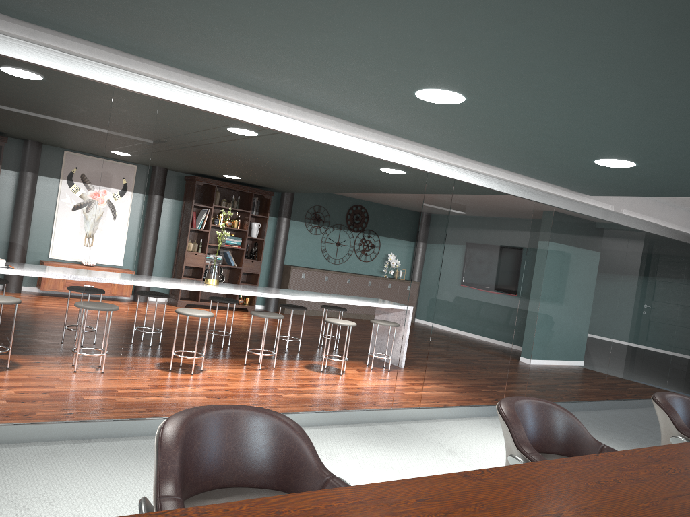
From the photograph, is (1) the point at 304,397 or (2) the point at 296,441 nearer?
(2) the point at 296,441

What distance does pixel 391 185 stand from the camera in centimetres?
687

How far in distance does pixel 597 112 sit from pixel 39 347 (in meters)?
2.99

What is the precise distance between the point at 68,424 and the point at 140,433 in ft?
1.29

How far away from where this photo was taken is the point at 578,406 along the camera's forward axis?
581 cm

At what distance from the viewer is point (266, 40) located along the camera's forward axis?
2.52 meters

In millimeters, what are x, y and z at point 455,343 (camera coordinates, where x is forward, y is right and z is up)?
(4773, 885, -681)

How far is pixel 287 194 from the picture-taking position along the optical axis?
33.3ft

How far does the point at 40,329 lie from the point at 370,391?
302cm

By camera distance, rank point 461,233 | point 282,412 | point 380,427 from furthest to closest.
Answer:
point 461,233 > point 380,427 > point 282,412

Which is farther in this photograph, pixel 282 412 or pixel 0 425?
pixel 282 412

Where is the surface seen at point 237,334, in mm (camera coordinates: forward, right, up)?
(7329, -1318, -930)

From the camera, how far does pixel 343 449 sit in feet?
12.0

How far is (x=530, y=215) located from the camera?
16.9 ft

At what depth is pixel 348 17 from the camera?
7.00ft

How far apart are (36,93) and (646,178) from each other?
386 cm

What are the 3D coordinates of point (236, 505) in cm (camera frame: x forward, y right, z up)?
(111, -20, -46)

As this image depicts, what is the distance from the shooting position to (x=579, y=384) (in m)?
5.81

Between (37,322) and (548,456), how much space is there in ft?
8.14

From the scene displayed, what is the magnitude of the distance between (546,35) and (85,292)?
2.52m

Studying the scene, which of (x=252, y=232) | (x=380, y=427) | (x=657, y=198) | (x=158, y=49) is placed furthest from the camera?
(x=252, y=232)

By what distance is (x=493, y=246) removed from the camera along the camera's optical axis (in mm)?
4919
